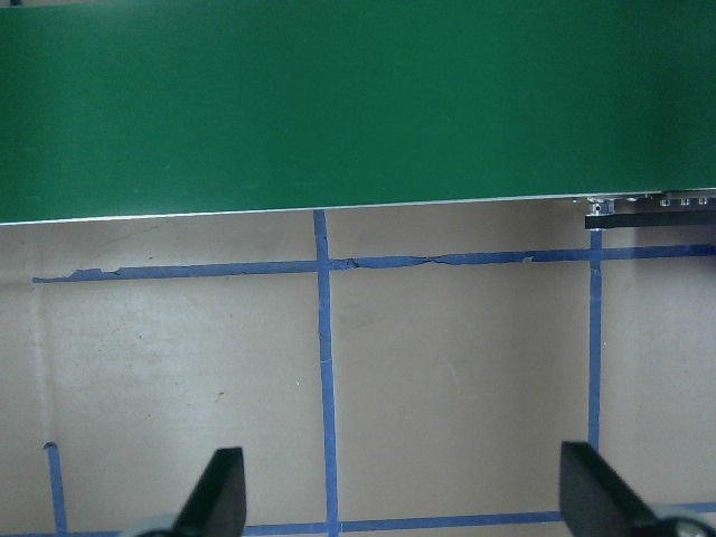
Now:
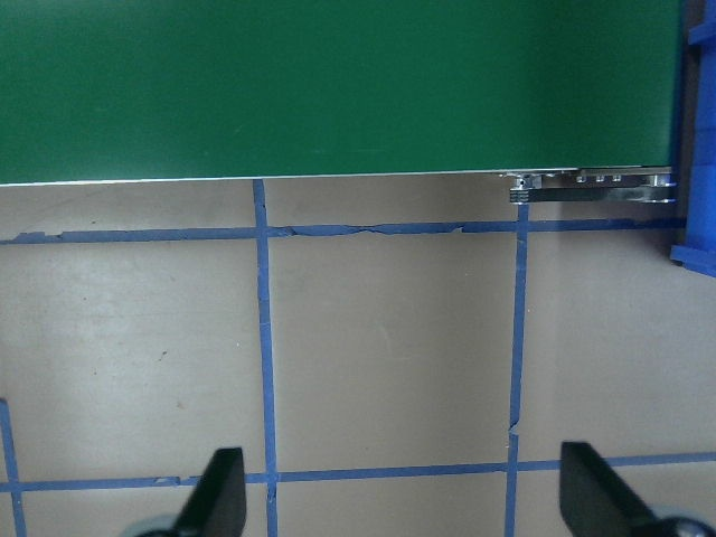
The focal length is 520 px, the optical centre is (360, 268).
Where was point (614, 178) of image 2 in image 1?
[700, 201]
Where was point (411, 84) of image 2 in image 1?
[486, 108]
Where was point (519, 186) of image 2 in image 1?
[595, 211]
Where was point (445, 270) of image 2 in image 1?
[515, 301]
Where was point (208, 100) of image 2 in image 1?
[278, 129]
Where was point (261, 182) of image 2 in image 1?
[322, 214]
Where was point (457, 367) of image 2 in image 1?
[529, 405]
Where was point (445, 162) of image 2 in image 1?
[524, 188]
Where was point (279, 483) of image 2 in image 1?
[341, 533]
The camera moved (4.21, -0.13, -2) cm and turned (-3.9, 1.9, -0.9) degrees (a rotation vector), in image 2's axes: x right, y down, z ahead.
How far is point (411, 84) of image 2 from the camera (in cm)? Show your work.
In image 1: (486, 108)
Lens distortion: small
Corrected for the turn = (486, 108) rotated by (3.9, -1.9, 0.9) degrees = (473, 72)
Shift in x = 473 − 411 = 62 px
Pixels from centre = 473 − 360 = 113 px
Depth = (focal length × move right − pixels from centre × move ahead) / shift = (520 × 4.21 − 113 × (-2)) / 62 = (2189.2 − (-226)) / 62 = 2415.2 / 62 = 39.0 cm
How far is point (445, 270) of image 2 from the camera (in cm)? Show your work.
In image 1: (515, 301)
Lens distortion: small
Corrected for the turn = (515, 301) rotated by (3.9, -1.9, 0.9) degrees = (496, 268)
Shift in x = 496 − 445 = 51 px
Pixels from centre = 496 − 360 = 136 px
Depth = (focal length × move right − pixels from centre × move ahead) / shift = (520 × 4.21 − 136 × (-2)) / 51 = (2189.2 − (-272)) / 51 = 2461.2 / 51 = 48.3 cm
